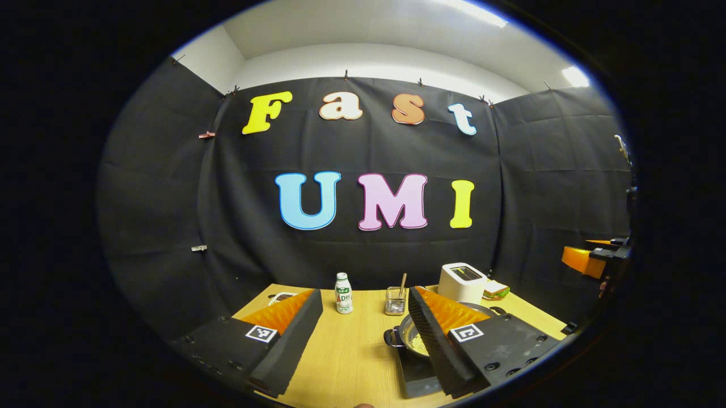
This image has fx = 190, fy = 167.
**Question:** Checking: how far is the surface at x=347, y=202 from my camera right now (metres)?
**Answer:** 0.891m.

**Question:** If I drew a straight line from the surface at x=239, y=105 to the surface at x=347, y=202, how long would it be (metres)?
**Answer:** 1.054m.

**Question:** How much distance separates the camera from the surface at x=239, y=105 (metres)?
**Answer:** 0.807m.

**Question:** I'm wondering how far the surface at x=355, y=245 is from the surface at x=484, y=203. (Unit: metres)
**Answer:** 0.817m.

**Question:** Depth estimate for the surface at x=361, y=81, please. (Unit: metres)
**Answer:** 0.886m.

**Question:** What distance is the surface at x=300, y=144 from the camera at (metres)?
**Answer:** 0.860m.

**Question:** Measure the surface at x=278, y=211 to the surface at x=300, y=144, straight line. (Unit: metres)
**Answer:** 0.410m.

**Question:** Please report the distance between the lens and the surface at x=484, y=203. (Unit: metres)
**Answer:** 0.933m.

